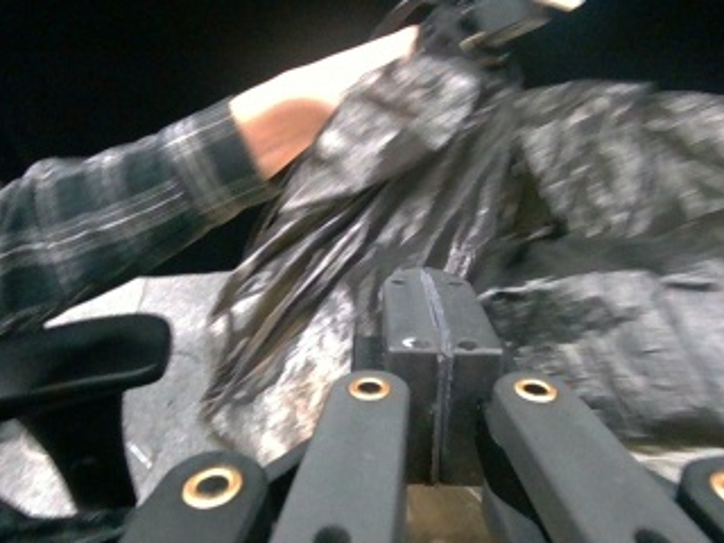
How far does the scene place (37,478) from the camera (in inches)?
45.09

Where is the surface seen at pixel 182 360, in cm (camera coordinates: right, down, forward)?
(-49.5, 24.7, 136.5)

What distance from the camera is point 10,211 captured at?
347mm

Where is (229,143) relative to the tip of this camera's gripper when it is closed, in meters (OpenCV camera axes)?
(-0.104, -0.096, 0.234)

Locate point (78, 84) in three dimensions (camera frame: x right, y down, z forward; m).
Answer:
(-0.593, -0.391, 1.034)

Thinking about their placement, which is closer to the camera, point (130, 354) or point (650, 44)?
point (130, 354)

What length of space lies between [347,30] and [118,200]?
0.778 m

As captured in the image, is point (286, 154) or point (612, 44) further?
point (612, 44)

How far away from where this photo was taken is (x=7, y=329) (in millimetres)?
358

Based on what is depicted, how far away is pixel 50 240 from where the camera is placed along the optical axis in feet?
1.159

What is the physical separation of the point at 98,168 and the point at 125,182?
2.3 cm

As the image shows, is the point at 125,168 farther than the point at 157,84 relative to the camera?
No

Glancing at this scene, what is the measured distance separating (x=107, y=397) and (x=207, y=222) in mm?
219

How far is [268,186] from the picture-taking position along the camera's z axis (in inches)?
14.46

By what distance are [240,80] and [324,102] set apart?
2.616 ft

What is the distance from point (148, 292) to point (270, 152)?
1440mm

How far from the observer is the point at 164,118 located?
1087 mm

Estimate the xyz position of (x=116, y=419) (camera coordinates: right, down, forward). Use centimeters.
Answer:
(-24.5, 14.8, 49.5)

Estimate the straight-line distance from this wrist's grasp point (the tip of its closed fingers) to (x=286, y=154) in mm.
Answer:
268

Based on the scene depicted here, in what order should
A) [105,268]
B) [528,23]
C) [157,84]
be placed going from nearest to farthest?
1. [528,23]
2. [105,268]
3. [157,84]

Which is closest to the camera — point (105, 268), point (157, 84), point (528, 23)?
point (528, 23)

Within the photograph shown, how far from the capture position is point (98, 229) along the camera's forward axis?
0.356 m

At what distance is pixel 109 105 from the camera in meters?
1.063

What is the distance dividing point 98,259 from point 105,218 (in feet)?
0.101

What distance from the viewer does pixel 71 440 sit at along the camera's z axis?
0.474m

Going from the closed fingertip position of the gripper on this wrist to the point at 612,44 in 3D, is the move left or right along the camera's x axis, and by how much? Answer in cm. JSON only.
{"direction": "right", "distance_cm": 55.3}

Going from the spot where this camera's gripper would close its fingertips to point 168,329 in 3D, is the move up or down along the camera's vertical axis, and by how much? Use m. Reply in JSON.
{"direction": "down", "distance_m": 0.048}
